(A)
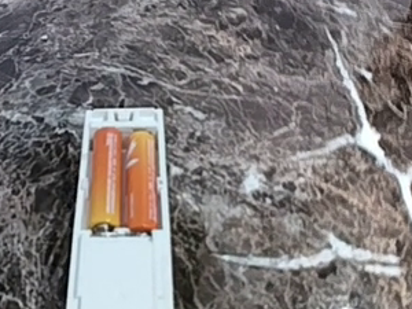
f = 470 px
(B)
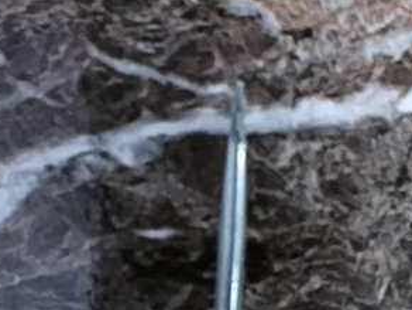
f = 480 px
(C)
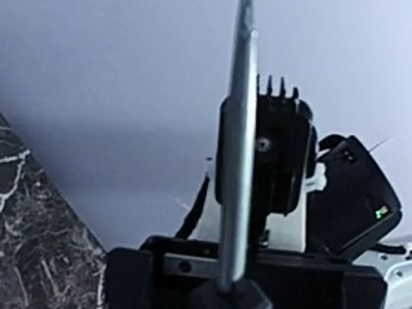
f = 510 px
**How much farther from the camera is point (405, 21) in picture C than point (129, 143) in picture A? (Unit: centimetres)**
49.7 centimetres.

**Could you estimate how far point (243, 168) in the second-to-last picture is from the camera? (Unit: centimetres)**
7.6 centimetres.

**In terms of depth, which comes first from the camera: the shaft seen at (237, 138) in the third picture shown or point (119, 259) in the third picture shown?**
The shaft seen at (237, 138) in the third picture shown.

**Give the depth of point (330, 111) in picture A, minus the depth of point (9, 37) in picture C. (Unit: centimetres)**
-45.3 centimetres.

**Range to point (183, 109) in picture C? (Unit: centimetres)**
69.9 centimetres.

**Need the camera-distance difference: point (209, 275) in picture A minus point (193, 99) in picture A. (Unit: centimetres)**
-6.6 centimetres.

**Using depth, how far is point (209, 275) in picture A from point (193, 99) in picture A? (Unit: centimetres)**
9.4 centimetres.

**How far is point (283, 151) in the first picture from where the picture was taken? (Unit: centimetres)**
20.1 centimetres.

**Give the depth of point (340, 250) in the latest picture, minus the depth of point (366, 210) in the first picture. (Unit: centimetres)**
11.1 centimetres.

